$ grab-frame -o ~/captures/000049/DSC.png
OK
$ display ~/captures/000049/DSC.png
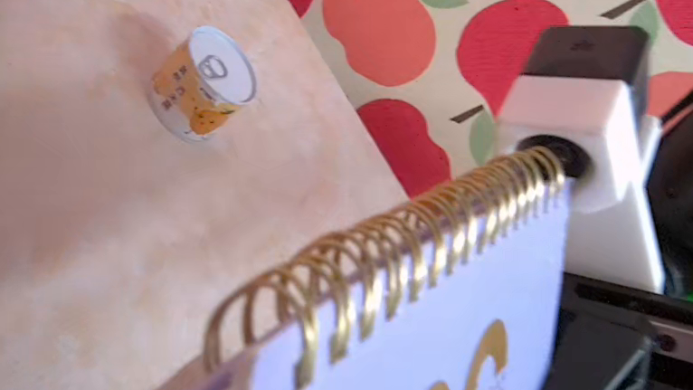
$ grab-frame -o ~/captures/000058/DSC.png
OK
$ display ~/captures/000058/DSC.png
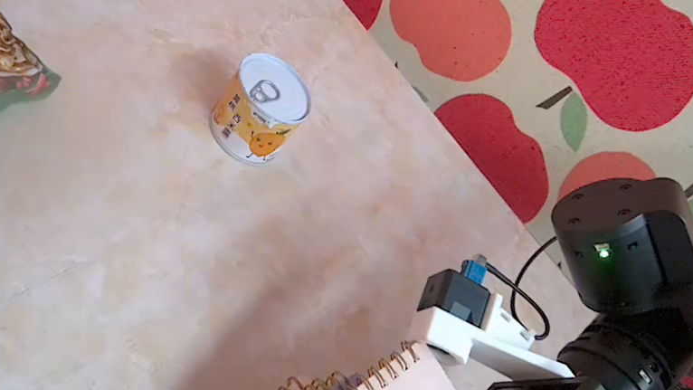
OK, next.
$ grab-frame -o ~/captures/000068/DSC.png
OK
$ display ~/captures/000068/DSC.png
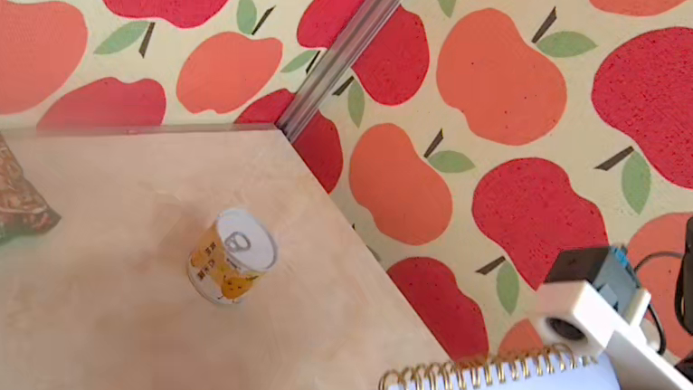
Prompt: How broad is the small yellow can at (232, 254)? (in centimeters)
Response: approx. 9.1 centimetres

